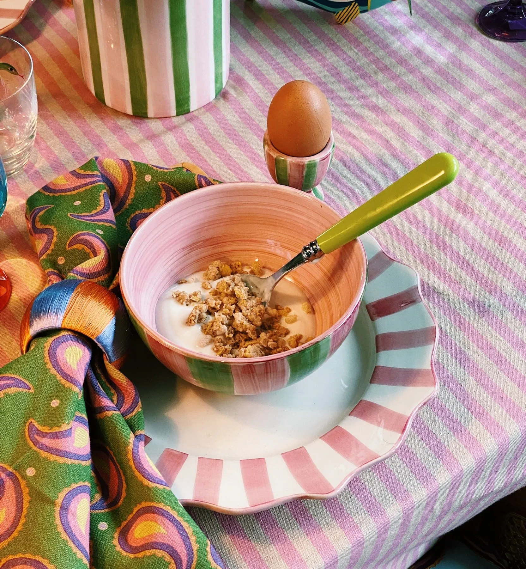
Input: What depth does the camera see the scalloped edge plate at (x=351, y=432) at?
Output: 57.0 cm
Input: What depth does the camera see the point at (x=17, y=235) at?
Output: 69.5 cm
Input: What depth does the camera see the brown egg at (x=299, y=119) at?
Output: 61.6 cm
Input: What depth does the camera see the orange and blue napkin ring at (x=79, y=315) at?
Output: 56.3 cm
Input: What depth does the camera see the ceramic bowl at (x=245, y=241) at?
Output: 66.9 cm
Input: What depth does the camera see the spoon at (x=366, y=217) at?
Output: 58.2 cm
